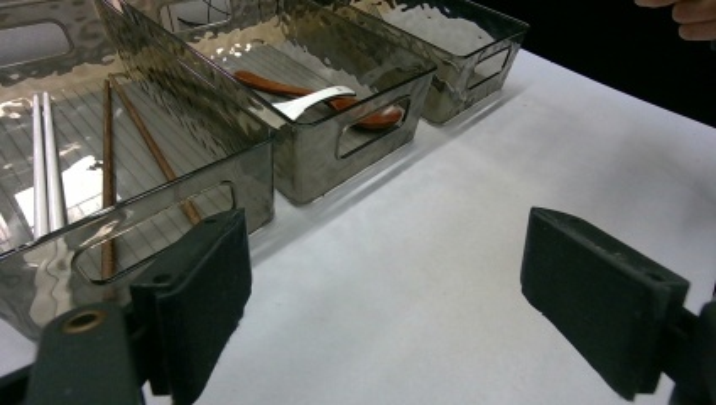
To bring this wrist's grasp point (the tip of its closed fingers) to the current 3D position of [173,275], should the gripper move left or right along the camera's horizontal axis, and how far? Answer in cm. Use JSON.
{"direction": "left", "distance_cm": 4.3}

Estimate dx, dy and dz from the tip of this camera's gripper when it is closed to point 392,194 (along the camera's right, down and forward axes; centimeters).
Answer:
(1.9, -1.4, 19.3)

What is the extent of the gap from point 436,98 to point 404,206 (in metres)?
0.13

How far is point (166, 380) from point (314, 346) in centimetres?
15.5

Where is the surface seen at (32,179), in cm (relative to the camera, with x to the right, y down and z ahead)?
(-23.7, -1.7, 26.4)

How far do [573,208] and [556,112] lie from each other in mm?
170

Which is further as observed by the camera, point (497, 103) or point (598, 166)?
point (497, 103)

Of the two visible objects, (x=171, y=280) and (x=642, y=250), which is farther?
(x=642, y=250)

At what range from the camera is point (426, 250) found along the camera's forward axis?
271 millimetres

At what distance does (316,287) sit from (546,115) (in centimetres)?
35.3

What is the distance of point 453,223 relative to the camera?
11.56 inches

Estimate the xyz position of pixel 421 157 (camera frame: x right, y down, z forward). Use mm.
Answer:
(60, -43, 346)

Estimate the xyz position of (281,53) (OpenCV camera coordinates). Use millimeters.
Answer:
(-95, -185, 450)

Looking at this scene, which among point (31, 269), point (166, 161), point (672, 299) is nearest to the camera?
point (672, 299)

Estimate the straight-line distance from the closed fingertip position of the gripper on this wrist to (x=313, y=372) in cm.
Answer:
12.8

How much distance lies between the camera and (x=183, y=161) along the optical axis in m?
0.30

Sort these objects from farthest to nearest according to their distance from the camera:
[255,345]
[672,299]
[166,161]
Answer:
[166,161], [255,345], [672,299]

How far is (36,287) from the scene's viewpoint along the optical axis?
0.16m

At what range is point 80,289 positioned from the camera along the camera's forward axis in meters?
0.18

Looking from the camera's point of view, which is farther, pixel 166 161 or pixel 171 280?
pixel 166 161

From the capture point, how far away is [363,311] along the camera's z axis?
0.759 ft

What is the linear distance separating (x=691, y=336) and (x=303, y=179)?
0.23 m

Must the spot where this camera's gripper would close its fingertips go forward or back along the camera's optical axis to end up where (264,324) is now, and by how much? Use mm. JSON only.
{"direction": "forward", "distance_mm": 103}

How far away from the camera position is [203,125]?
297 millimetres

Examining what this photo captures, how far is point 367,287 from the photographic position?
0.799ft

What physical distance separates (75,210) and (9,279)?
0.12m

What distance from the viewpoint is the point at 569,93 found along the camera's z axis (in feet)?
1.57
